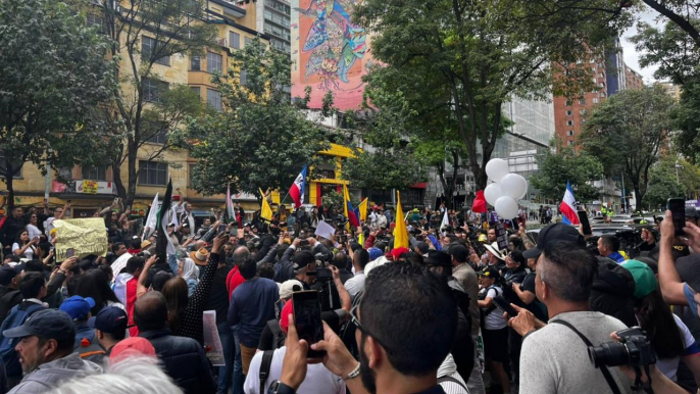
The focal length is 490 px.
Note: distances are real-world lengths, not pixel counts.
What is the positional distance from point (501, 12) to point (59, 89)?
45.5 feet

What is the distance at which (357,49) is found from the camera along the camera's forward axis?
3994 cm

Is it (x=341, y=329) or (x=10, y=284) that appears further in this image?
(x=10, y=284)

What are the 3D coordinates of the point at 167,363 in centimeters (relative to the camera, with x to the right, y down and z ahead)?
(-129, 118, 346)

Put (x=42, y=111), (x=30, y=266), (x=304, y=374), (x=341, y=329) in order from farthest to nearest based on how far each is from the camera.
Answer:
(x=42, y=111)
(x=30, y=266)
(x=341, y=329)
(x=304, y=374)

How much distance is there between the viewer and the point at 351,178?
28.5m

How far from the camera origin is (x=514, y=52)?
16062mm

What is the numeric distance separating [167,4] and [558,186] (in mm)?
35258

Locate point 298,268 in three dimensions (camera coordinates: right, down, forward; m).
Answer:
(-0.59, 0.82, 5.61)

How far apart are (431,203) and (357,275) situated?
1770 inches

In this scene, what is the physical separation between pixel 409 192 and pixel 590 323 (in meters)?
44.7

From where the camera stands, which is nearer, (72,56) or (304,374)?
(304,374)

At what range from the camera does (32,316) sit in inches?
124

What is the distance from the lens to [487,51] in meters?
16.6

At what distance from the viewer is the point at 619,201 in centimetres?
7812

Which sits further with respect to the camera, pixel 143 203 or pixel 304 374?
pixel 143 203

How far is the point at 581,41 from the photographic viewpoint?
527 inches

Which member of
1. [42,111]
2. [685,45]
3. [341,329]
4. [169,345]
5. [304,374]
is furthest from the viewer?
[685,45]

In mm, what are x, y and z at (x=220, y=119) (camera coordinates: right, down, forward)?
(-6000, -3581, 22797)

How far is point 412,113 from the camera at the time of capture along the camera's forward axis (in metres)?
22.0

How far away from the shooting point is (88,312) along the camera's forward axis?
4035 millimetres

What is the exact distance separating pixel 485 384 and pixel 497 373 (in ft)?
1.66

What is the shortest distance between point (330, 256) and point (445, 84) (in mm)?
14409
